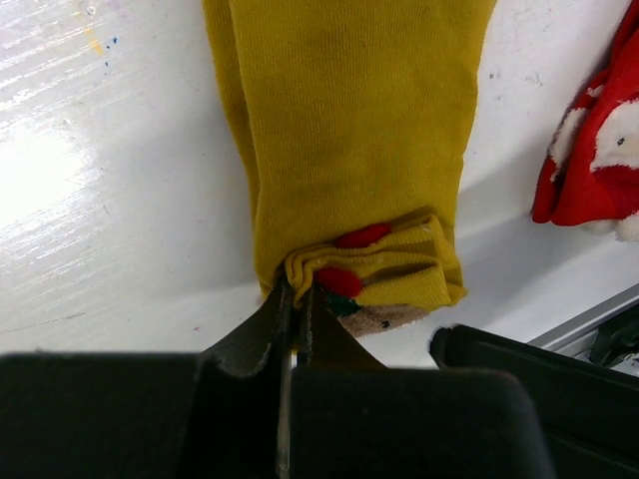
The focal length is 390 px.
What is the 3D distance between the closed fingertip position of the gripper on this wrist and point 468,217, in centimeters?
8.2

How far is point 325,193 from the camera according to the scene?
0.123 m

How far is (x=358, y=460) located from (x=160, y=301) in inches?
5.07

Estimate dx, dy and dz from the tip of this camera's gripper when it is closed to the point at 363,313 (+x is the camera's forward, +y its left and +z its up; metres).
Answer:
(0.003, -0.024, -0.010)

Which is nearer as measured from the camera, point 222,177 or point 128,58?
point 128,58

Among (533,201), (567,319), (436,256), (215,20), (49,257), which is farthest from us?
(567,319)

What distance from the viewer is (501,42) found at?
12.8 centimetres

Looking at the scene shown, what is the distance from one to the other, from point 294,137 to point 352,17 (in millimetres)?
34

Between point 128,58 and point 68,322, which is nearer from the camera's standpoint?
point 128,58

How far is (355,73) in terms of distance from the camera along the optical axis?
10.5cm

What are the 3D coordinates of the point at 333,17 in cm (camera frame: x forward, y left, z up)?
(9.7, -0.4, 5.6)

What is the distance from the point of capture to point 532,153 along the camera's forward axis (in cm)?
16.3

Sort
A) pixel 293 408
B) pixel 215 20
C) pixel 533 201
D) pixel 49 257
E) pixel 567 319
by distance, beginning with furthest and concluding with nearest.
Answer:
pixel 567 319
pixel 533 201
pixel 49 257
pixel 215 20
pixel 293 408

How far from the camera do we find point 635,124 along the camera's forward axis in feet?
0.521

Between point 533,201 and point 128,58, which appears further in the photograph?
point 533,201

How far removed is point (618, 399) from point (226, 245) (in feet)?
0.440

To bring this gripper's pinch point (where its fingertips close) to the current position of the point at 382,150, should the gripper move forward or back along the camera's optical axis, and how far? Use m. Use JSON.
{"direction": "back", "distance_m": 0.028}

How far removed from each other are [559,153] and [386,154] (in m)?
0.088

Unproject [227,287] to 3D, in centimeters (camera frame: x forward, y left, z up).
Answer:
(14.9, 3.5, -1.7)

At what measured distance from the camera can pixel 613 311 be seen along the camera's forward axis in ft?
0.949

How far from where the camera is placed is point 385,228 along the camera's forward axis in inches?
5.32

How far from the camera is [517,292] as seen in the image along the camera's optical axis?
0.743 ft

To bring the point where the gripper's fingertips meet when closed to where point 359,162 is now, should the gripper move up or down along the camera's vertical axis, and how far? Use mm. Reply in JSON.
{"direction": "up", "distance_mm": 42}

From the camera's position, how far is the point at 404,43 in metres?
0.106

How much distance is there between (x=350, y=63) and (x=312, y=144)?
0.024 meters

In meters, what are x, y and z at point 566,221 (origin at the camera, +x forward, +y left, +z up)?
(0.171, -0.110, 0.009)

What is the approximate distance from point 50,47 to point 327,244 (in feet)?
0.303
